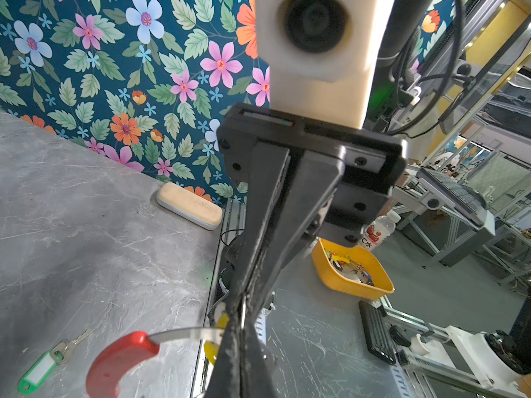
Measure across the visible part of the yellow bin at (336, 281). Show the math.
Real size: about 26.0 cm
Edge pixels: (312, 258), (391, 280)
Size in the image = sqrt((391 - 312)^2 + (280 - 258)^2) = 82 px
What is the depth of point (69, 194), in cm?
49.2
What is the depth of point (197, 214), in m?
0.583
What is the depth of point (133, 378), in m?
0.323
